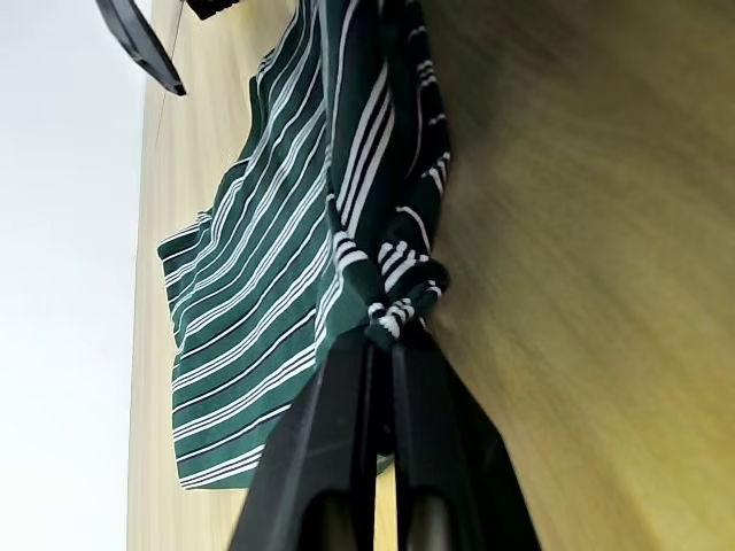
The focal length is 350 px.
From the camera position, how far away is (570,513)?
8.4cm

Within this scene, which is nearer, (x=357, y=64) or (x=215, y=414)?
(x=357, y=64)

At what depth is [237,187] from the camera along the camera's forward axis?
252 mm

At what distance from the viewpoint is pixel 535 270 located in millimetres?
96

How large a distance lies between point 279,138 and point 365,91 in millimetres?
133

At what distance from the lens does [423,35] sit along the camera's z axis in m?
0.133

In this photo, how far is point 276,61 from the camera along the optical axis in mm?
234

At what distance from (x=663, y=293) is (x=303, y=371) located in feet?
0.433

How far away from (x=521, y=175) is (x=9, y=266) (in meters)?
0.782

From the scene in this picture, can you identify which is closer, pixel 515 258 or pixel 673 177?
pixel 673 177

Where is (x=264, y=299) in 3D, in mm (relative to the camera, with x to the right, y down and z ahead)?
(-63, 1, 201)

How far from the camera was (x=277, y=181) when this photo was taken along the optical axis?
8.37 inches

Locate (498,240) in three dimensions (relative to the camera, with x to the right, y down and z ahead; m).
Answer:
(0.038, -0.017, 0.105)

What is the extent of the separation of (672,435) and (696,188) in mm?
51

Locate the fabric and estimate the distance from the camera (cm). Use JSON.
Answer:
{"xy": [391, 309], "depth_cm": 8.5}

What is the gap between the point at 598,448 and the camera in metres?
0.081

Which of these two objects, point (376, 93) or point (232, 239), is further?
point (232, 239)

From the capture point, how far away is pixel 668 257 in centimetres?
7.4
